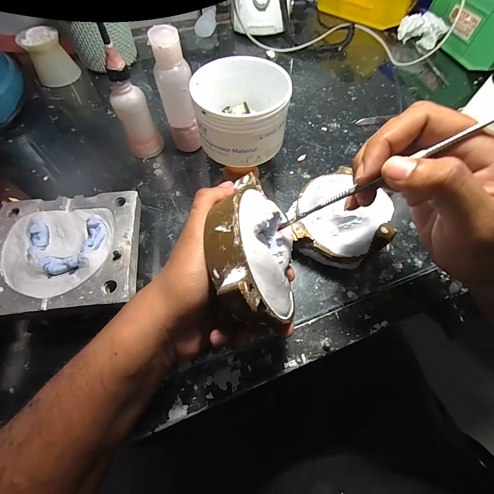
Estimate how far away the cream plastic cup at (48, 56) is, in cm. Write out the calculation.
Edge pixels: (31, 27), (66, 86)
True size ≈ 10.3 cm
Size in pixels = √((66 - 31)² + (86 - 27)²) = 69 px
Focal length ≈ 250 px
Distance from the camera = focal length × true size / size in pixels = 250 × 10.3 / 69 = 37.3 cm
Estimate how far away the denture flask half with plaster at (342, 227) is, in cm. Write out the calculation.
Edge pixels: (304, 186), (389, 243)
True size ≈ 11.0 cm
Size in pixels = √((389 - 304)² + (243 - 186)²) = 102 px
Distance from the camera = focal length × true size / size in pixels = 250 × 11.0 / 102 = 27.0 cm
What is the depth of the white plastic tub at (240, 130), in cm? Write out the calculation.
Edge pixels: (240, 55), (240, 168)
True size ≈ 11.3 cm
Size in pixels = 168 - 55 = 113 px
Distance from the camera = focal length × true size / size in pixels = 250 × 11.3 / 113 = 25.0 cm
